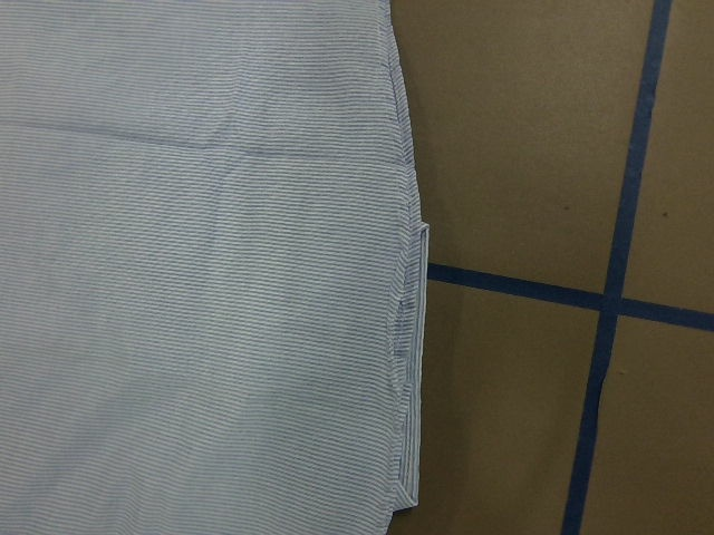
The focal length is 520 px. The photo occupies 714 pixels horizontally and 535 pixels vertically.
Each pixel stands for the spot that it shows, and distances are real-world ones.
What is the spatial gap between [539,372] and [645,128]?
6.18 inches

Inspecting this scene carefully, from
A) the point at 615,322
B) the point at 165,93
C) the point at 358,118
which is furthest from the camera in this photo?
the point at 165,93

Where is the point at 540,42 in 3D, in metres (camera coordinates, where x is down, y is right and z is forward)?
(-0.137, 0.112, 0.317)

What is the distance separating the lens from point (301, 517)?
29.9cm

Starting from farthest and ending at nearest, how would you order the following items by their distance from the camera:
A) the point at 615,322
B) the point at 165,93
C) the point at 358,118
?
the point at 165,93 > the point at 358,118 > the point at 615,322

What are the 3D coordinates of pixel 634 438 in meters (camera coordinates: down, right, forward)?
(0.097, 0.155, 0.289)

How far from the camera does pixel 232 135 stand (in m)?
0.332

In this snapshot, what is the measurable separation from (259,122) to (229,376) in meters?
0.161

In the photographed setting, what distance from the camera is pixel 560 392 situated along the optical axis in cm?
29.7

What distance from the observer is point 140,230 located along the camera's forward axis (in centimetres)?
33.4

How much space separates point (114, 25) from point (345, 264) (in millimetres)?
235

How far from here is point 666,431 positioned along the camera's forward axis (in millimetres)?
287

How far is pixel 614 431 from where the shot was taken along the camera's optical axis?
0.291 m

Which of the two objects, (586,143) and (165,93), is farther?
(165,93)

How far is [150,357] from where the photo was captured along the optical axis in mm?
325

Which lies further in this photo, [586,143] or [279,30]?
[279,30]

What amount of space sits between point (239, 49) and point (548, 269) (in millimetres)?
240

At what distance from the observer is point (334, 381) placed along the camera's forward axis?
1.001ft

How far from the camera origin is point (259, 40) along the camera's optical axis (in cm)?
33.5

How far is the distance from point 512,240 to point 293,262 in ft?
0.435

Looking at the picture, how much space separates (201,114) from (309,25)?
0.091m

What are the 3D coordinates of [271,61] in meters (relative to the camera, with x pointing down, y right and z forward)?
(-0.132, -0.056, 0.332)

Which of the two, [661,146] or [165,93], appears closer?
[661,146]
